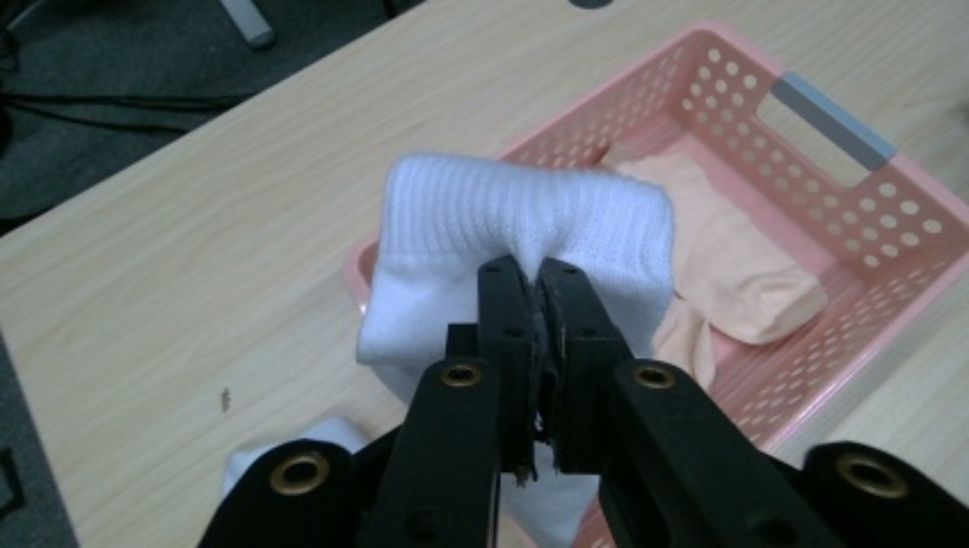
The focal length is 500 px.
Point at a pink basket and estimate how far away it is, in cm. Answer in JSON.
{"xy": [874, 234], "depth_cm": 31.2}
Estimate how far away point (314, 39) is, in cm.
130.1
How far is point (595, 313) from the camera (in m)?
0.088
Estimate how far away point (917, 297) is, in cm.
25.2
